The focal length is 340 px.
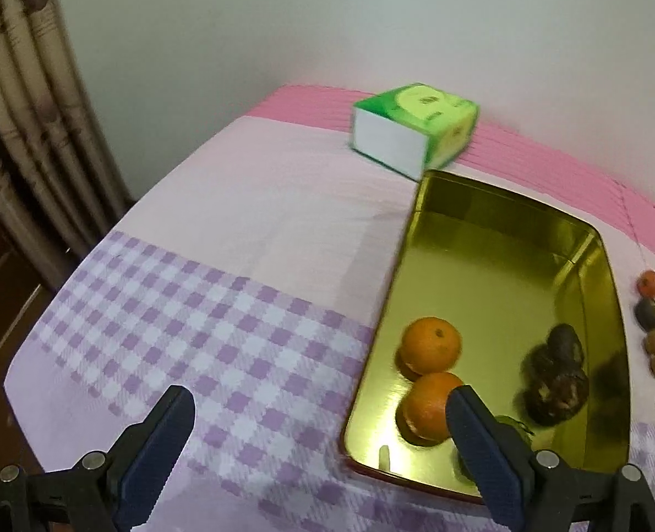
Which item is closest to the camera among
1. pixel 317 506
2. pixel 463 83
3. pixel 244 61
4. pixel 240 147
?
pixel 317 506

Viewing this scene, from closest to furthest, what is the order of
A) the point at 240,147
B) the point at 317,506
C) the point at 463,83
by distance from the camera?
the point at 317,506, the point at 240,147, the point at 463,83

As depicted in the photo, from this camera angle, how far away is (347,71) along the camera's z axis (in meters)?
0.49

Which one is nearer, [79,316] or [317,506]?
[317,506]

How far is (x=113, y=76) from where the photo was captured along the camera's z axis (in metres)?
0.65

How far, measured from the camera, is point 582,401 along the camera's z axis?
0.522 feet

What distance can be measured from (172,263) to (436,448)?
245mm

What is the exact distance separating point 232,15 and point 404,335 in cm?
59.4

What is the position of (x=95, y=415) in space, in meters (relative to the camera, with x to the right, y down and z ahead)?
(-0.165, 0.102, 0.182)

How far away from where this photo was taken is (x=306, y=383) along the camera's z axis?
0.20 m

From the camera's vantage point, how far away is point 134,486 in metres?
0.06

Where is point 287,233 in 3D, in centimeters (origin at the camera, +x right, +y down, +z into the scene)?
(-3.4, -2.8, 28.8)

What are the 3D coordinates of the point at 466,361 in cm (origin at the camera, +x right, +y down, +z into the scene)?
(9.5, 6.3, 21.2)

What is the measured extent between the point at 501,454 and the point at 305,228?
0.25 metres

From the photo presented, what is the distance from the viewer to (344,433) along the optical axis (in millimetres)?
141

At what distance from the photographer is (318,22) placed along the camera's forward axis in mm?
436

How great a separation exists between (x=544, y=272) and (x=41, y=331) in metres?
0.46

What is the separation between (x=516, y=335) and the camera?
0.732 ft

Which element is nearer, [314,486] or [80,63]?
[314,486]

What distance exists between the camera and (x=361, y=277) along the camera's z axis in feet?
0.84

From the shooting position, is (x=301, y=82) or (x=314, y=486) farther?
(x=301, y=82)

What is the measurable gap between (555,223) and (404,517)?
264 millimetres

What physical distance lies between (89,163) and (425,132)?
98.9 cm
